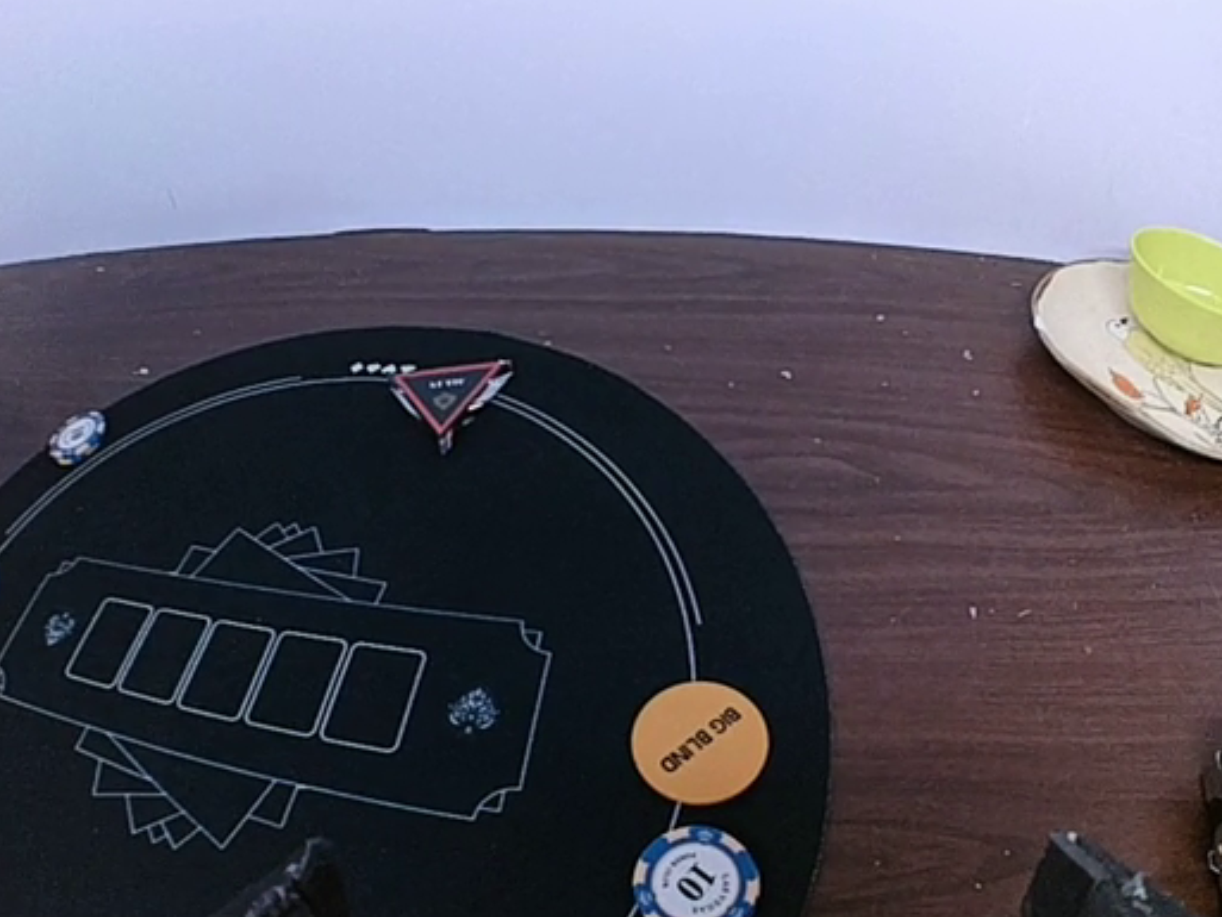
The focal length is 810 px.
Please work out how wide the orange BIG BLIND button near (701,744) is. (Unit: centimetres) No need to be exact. Around 5 centimetres.
